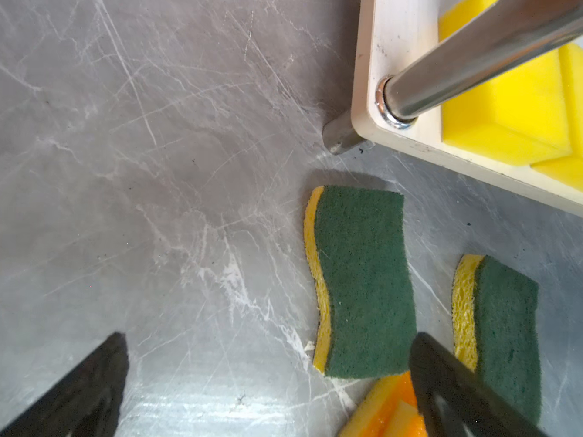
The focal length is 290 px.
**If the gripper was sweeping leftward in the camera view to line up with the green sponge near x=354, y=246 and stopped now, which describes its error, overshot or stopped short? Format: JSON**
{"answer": "overshot"}

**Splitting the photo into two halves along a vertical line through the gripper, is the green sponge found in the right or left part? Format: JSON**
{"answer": "right"}

